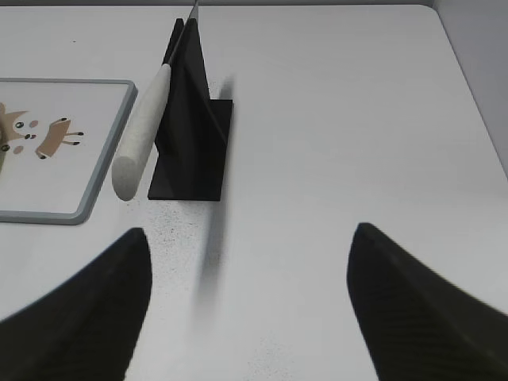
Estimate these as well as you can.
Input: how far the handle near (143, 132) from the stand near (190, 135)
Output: 4.8 in
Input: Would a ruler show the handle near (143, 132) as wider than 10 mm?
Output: yep
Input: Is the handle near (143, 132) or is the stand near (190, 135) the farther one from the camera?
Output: the stand
